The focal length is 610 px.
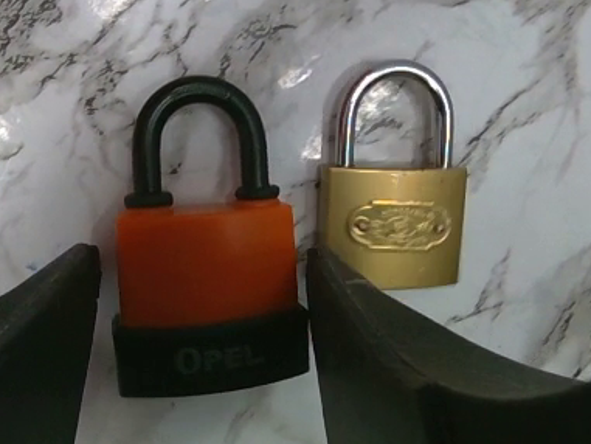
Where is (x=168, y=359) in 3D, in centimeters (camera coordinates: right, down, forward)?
(-2.9, 3.1, 13.8)

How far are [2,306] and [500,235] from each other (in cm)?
13.3

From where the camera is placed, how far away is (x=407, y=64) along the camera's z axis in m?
0.159

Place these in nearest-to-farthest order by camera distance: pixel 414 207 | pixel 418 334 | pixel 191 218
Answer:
pixel 418 334, pixel 191 218, pixel 414 207

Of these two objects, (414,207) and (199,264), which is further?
(414,207)

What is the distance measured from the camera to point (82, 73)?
140mm

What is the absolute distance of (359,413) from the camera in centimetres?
9.5

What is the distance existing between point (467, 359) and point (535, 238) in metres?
0.110

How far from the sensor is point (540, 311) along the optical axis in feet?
0.612

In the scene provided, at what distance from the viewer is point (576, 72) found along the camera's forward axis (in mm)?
173

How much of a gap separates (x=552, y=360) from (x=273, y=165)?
10.4 cm

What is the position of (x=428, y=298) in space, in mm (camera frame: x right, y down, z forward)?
(37, 21, 176)

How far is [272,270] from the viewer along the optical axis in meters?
0.141

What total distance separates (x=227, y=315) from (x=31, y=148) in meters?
0.062

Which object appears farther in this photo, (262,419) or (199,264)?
(262,419)

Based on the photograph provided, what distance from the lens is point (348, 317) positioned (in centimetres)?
10.2

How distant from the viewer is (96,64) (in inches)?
5.52

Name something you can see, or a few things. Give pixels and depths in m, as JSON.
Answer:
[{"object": "brass padlock", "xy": [391, 224], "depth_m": 0.158}, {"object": "orange padlock", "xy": [200, 264], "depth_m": 0.137}]
